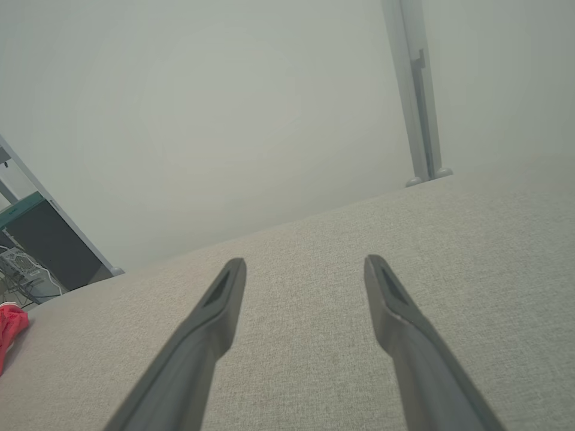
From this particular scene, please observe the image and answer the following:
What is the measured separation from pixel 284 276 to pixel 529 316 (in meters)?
0.226

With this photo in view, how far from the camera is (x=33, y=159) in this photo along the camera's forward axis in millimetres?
753

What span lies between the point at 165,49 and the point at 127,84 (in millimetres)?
117

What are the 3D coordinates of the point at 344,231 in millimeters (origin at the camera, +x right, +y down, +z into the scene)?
(75, 21, 383)

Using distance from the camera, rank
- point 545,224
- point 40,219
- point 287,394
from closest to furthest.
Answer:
point 287,394 → point 545,224 → point 40,219

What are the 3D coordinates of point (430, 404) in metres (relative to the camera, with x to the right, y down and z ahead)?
(0.028, 0.038, 0.057)

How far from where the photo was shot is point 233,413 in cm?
22.6

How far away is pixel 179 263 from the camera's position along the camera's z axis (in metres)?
0.499

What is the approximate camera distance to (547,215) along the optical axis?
0.908ft

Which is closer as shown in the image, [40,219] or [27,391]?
[27,391]

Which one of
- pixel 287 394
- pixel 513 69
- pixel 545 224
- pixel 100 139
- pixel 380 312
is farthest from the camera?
pixel 100 139

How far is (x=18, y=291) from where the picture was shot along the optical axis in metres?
1.168

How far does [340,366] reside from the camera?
224mm

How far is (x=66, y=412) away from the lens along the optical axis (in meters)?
0.293

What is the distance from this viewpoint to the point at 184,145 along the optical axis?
708 millimetres

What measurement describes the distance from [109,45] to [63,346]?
1.868 feet

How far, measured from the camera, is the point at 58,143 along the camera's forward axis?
72.6cm

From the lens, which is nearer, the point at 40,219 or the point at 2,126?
the point at 2,126

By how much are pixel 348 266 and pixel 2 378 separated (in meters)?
0.499

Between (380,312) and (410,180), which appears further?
(410,180)

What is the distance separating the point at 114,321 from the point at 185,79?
1.606 ft

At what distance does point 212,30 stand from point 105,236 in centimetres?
61.9

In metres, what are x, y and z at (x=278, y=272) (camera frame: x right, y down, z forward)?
(-0.011, 0.068, 0.354)
